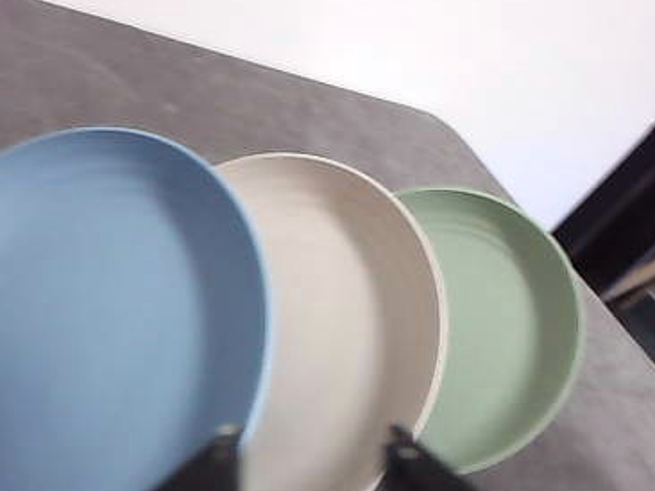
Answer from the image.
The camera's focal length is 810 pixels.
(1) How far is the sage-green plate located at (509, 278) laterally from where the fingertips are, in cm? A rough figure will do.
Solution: Right: 13cm
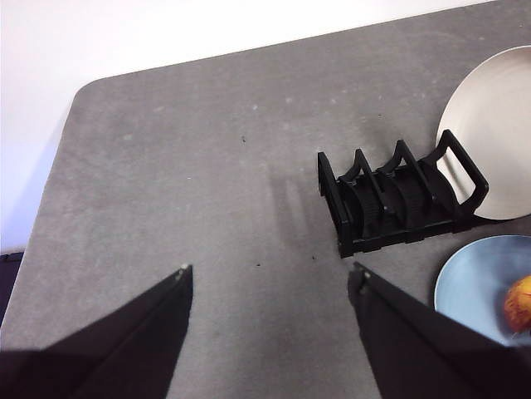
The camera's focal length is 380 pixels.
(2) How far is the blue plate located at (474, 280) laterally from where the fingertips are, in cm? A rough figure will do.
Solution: Right: 23cm
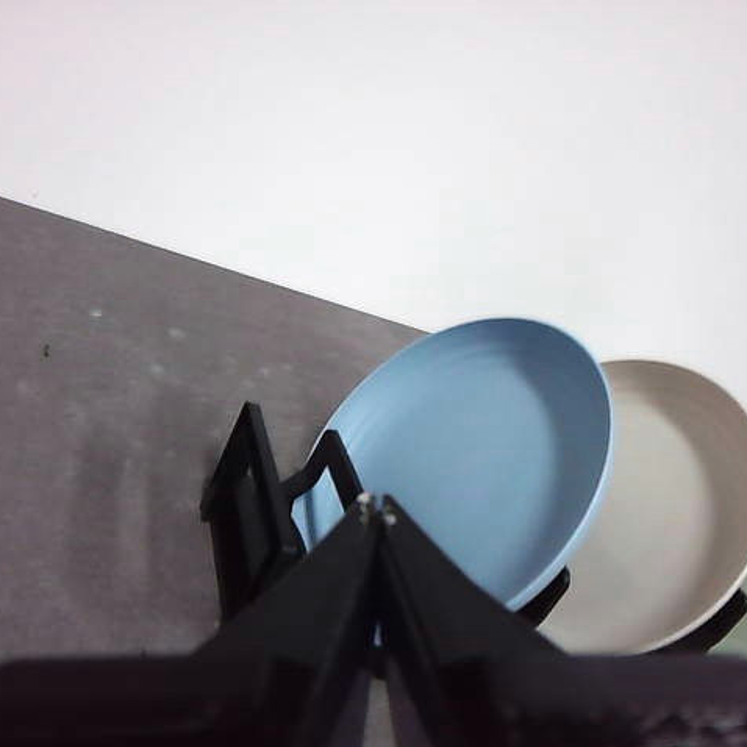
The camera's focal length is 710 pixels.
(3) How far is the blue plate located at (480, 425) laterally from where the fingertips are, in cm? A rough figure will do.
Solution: Right: 6cm
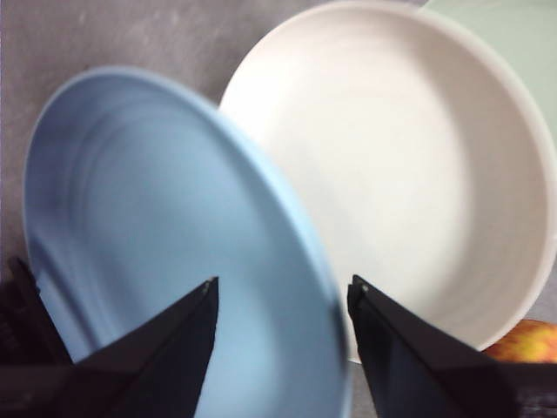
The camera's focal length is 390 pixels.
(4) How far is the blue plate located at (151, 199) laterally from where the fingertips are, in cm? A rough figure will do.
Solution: Left: 6cm
